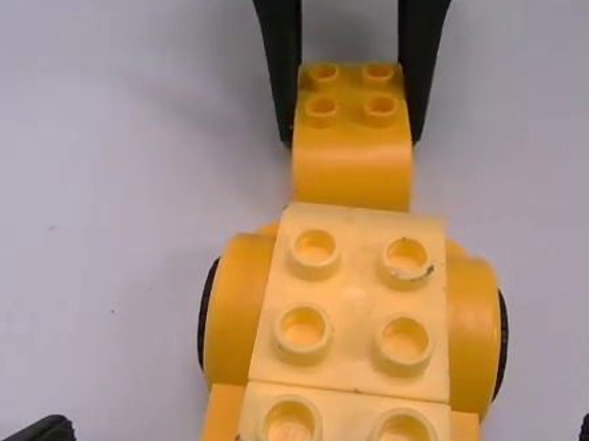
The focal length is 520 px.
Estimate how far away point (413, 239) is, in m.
0.094
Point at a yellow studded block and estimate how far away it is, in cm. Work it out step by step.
Pixel: (355, 313)
Endpoints: (266, 290), (445, 310)
Apparent size = √((445 - 266)² + (310 - 290)²) = 180 px
Real size ≈ 3.1 cm
Distance from the camera = focal length · real size / apparent size = 520 · 3.1 / 180 = 9.0 cm
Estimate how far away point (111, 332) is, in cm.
12.6
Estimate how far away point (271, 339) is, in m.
0.084
